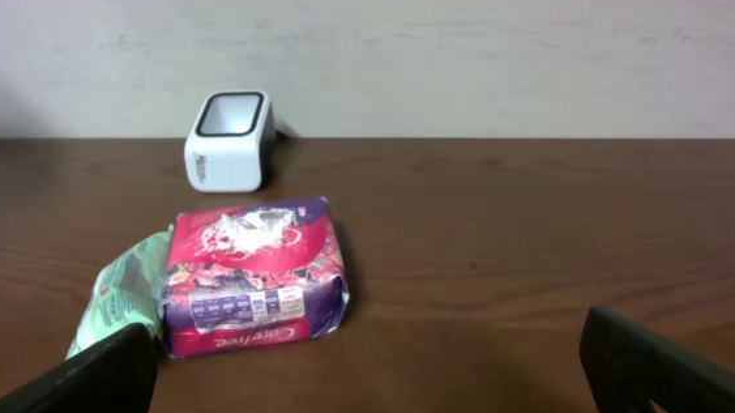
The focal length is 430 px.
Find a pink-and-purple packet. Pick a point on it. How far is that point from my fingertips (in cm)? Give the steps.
Where the fingertips would meet: at (356, 355), depth ≈ 9.5 cm
Pink-and-purple packet: at (255, 288), depth ≈ 28.1 cm
Ahead = object depth - fingertip depth = 28.1 - 9.5 = 18.6 cm
Right of the fingertips ≈ -6.8 cm
Down from the fingertips ≈ 2.4 cm
Total distance = sqrt(ahead^2 + right^2 + down^2) = sqrt(18.6^2 + (-6.8)^2 + 2.4^2) = 19.9 cm
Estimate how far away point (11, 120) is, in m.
0.66
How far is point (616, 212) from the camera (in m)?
0.42
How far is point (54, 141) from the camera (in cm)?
66.5
